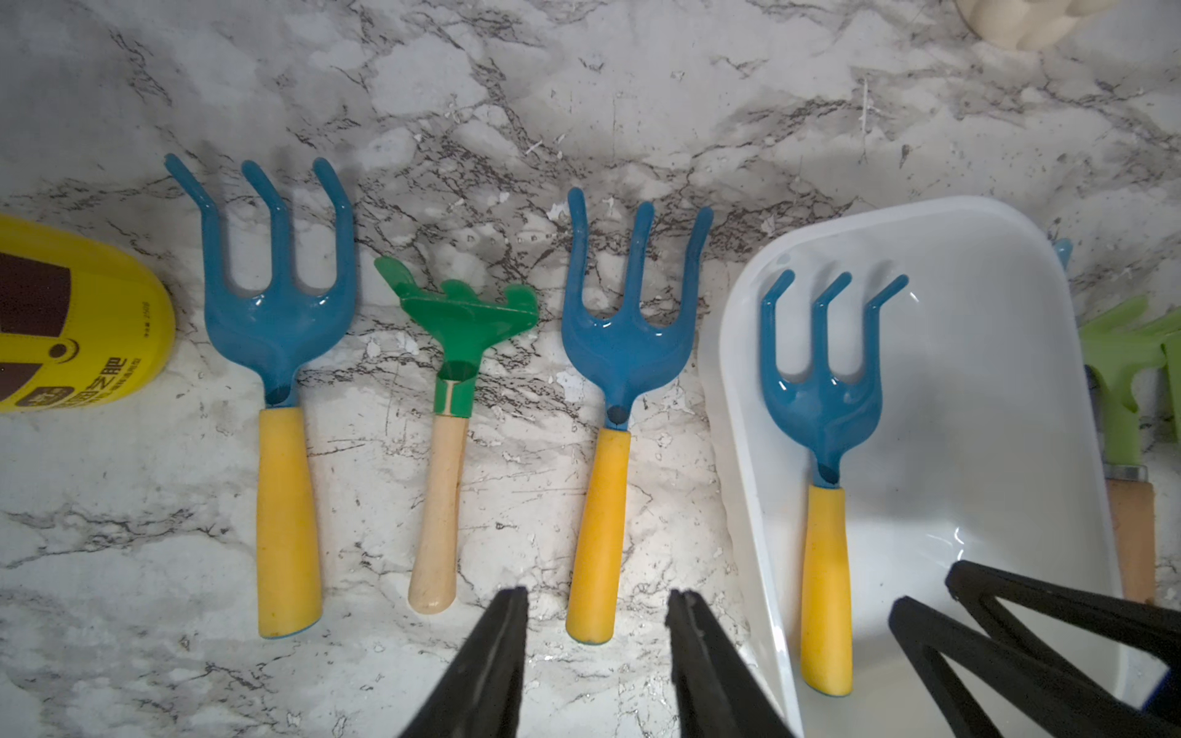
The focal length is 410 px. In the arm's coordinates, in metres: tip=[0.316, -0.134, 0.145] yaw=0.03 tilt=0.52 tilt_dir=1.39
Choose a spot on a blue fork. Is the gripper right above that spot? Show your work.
Blue fork: pixel (272, 329)
Going straight down, the gripper lands at: (566, 480)
Offset right in the image ≈ -0.148 m
Offset up in the image ≈ 0.077 m
Image right, in the arm's axes = (cos(yaw), sin(yaw)) = (cos(0.03), sin(0.03)) = (1.000, 0.030)
Image up, in the arm's axes = (-sin(yaw), cos(yaw)) = (-0.030, 1.000)
Move = offset right × image right + offset up × image up = -0.148 × (1.000, 0.030) + 0.077 × (-0.030, 1.000) = (-0.150, 0.073) m
New position = tip + move = (0.316, -0.134) + (-0.150, 0.073) = (0.166, -0.061) m
Length of the move = √((-0.150)² + 0.073²) = 0.167 m
Lined up (within 0.02 m)? 0.167 ≥ 0.02, so no
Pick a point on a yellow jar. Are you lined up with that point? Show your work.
Yellow jar: pixel (112, 311)
Going straight down, the gripper lands at: (566, 480)
Offset right in the image ≈ -0.193 m
Offset up in the image ≈ 0.080 m
Image right, in the arm's axes = (cos(yaw), sin(yaw)) = (cos(0.03), sin(0.03)) = (1.000, 0.030)
Image up, in the arm's axes = (-sin(yaw), cos(yaw)) = (-0.030, 1.000)
Move = offset right × image right + offset up × image up = -0.193 × (1.000, 0.030) + 0.080 × (-0.030, 1.000) = (-0.195, 0.074) m
New position = tip + move = (0.316, -0.134) + (-0.195, 0.074) = (0.121, -0.060) m
Length of the move = √((-0.195)² + 0.074²) = 0.209 m
Lined up (within 0.02 m)? 0.209 ≥ 0.02, so no
